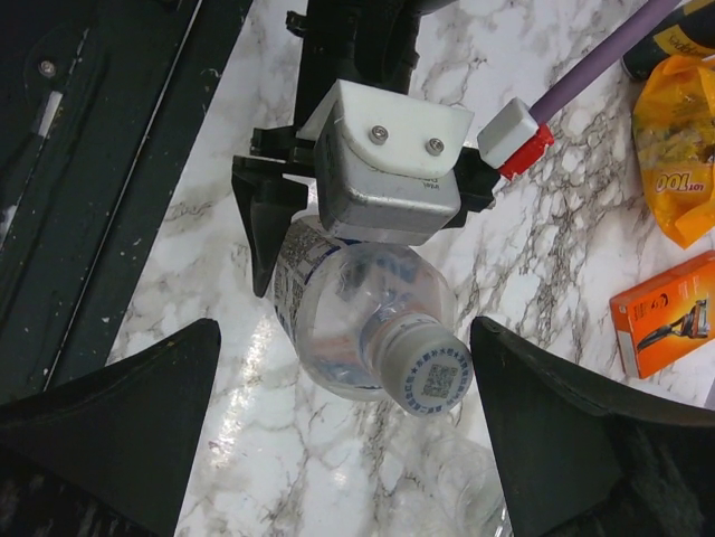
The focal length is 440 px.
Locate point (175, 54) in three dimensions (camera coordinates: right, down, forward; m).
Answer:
(-0.153, -0.179, 0.360)

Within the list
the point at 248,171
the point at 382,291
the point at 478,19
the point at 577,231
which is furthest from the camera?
the point at 577,231

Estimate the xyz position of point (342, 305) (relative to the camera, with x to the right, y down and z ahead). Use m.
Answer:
(-0.007, 0.013, 0.167)

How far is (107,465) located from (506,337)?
97mm

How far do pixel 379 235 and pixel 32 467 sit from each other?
0.106 metres

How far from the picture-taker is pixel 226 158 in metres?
0.378

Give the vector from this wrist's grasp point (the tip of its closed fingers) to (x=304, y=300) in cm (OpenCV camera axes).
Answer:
(-1.6, -0.8, 2.6)

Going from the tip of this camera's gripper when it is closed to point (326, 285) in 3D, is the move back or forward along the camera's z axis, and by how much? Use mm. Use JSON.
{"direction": "forward", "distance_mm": 22}

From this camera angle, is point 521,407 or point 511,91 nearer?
point 521,407

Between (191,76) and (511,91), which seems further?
(511,91)

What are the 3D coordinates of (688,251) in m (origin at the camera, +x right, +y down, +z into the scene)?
(0.415, -0.025, 0.548)

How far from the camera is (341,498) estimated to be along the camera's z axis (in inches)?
17.34

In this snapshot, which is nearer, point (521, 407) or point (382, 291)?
point (521, 407)

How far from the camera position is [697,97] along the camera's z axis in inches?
16.44

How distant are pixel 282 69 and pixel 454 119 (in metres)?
0.285

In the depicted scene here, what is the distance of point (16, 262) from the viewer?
0.339m

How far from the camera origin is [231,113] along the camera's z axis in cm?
37.6

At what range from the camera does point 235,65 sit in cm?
37.3

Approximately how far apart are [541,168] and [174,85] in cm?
36.9

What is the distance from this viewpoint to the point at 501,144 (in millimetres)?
136

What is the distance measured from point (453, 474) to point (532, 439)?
42.6 cm

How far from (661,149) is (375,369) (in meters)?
0.467

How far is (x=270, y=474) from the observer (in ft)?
1.366

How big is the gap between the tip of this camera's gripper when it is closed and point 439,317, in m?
0.049

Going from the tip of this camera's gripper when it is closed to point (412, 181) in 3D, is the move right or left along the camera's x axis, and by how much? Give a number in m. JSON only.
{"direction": "right", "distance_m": 0.022}

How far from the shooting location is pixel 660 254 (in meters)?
0.534

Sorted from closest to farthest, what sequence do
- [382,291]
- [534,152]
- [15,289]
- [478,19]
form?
[534,152], [382,291], [15,289], [478,19]
